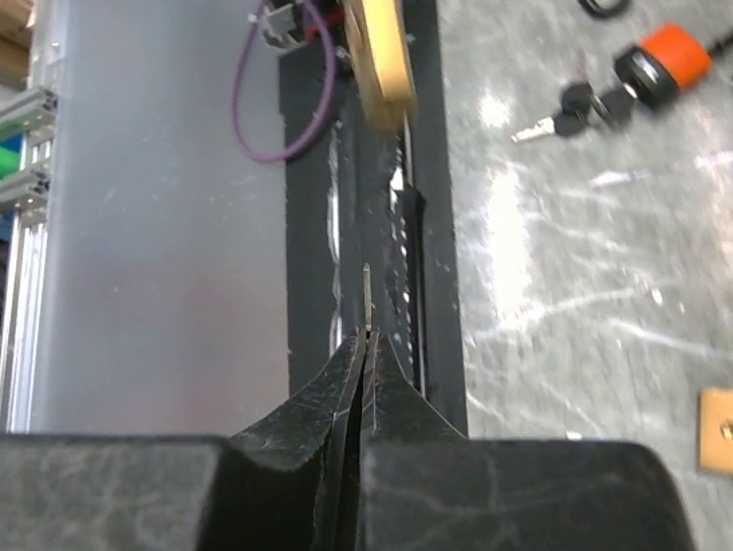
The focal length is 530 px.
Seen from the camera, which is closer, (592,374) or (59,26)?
(592,374)

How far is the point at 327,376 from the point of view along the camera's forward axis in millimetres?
110

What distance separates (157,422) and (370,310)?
0.854 ft

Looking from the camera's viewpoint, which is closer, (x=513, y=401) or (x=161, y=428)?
(x=513, y=401)

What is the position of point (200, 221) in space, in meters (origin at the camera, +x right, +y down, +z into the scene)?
(-0.169, -0.054, 0.543)

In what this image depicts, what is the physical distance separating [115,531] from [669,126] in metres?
0.398

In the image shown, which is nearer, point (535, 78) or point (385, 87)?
point (385, 87)

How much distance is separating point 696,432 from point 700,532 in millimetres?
57

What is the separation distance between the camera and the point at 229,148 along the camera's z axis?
1.775 ft

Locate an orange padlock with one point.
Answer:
(665,63)

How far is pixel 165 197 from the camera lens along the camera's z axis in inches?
22.70

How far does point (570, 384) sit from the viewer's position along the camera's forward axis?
0.345m

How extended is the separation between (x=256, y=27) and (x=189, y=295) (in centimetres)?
28.7

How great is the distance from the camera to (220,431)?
479mm

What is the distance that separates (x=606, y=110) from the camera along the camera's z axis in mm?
352

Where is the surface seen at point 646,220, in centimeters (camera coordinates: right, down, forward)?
(18.5, -3.6, 34.0)

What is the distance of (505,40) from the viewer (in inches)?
16.35

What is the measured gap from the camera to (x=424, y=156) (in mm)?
438

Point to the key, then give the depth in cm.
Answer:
(366, 299), 42.6 cm
